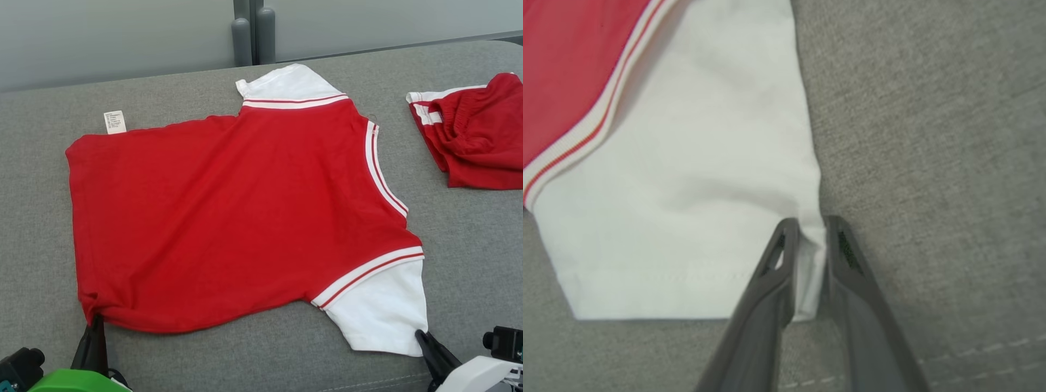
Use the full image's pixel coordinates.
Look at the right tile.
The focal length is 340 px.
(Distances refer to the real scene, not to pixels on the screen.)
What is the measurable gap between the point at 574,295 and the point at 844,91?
0.432 ft

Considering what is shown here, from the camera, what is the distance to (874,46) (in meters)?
0.09

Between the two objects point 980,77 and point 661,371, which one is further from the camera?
point 661,371

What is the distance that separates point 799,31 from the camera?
10.6 cm

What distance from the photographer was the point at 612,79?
0.13 m

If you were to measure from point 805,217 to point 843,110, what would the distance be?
0.103ft

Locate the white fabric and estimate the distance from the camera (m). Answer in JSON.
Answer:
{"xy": [690, 147], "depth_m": 0.116}

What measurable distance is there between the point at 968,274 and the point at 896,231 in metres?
0.02

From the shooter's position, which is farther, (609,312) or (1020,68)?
(609,312)

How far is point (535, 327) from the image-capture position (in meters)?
0.16

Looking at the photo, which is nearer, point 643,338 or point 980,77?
point 980,77

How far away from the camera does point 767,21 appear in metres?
0.11

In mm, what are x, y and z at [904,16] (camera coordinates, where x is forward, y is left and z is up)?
(88, -33, 48)

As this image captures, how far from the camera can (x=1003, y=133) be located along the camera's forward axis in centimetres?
7.3

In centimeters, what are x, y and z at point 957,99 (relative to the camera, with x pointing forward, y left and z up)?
(7.8, -4.2, 2.3)

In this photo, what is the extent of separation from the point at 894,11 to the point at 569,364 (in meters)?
0.19

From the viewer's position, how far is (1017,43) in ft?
0.24

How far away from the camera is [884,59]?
0.09m
